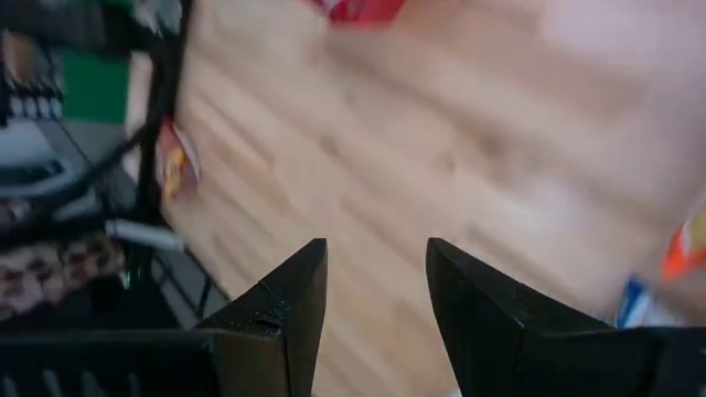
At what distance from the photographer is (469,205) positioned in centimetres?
37.1

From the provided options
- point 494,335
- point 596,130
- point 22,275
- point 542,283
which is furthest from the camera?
point 22,275

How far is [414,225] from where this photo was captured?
415 millimetres

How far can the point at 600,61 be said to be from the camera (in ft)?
0.936

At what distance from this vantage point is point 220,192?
64.4 cm

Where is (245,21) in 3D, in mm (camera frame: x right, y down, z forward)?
(-157, -263, 531)

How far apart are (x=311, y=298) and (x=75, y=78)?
1.943 meters

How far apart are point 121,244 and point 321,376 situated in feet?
1.991

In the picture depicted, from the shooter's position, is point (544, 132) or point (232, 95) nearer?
point (544, 132)

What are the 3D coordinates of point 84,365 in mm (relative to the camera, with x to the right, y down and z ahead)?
(-27, 17, 35)

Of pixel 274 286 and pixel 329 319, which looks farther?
pixel 329 319

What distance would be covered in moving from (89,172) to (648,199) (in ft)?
2.646

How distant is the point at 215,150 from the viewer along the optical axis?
632 millimetres

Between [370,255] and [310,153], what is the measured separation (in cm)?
16.0

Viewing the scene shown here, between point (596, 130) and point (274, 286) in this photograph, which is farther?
point (596, 130)

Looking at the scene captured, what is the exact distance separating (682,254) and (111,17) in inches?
27.64

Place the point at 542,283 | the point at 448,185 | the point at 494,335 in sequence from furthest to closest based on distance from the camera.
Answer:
the point at 448,185
the point at 542,283
the point at 494,335

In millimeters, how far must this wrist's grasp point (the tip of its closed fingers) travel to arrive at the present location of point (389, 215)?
325

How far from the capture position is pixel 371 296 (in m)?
0.472

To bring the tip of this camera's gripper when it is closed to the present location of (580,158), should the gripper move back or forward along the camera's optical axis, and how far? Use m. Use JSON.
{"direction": "forward", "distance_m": 0.196}

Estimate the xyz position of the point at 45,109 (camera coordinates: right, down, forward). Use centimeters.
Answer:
(-135.7, -39.4, 157.9)

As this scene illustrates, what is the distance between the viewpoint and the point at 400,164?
1.350ft

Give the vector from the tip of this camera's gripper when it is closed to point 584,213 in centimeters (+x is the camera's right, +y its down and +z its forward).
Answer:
(19.2, -0.5, 20.0)

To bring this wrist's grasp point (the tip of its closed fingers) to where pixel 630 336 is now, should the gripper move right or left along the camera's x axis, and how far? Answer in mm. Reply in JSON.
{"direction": "right", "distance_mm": 20}

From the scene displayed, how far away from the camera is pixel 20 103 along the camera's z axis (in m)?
1.514

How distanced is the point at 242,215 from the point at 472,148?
1.340 feet

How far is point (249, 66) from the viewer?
1.774 ft
